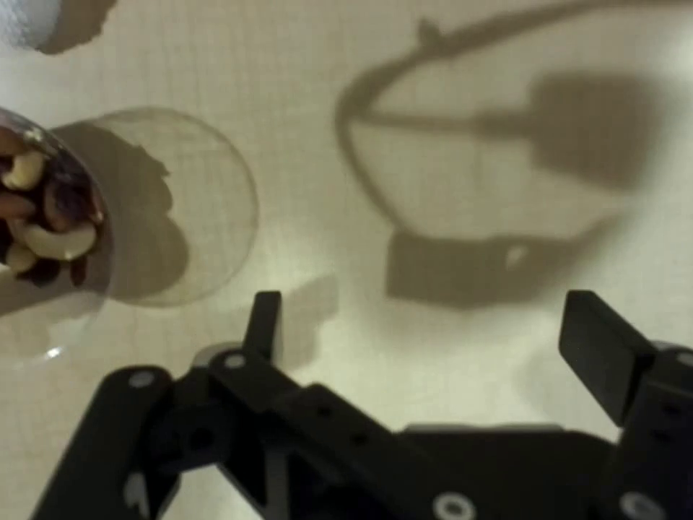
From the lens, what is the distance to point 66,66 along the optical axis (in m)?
0.209

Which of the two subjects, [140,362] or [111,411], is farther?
[140,362]

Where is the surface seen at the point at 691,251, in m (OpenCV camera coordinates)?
(0.193, -0.005, 0.304)

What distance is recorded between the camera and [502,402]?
309 millimetres

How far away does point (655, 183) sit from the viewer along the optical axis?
286 millimetres

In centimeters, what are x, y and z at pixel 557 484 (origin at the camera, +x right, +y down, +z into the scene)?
(3.3, 3.6, 8.5)

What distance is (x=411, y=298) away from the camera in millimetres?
275

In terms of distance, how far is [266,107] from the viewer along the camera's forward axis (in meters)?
0.231

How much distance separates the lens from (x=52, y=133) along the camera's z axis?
0.701 ft

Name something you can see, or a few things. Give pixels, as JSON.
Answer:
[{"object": "towel", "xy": [24, 19]}]

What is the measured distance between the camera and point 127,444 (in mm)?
88

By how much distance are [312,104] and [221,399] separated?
161 mm

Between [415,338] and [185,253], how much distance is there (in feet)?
0.414

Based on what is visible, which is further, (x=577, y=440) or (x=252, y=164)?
(x=252, y=164)

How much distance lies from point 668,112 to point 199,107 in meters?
0.231

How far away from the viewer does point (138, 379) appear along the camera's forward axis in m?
0.104

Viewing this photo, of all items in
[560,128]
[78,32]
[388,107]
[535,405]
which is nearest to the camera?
[78,32]

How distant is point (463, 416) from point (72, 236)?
0.741ft
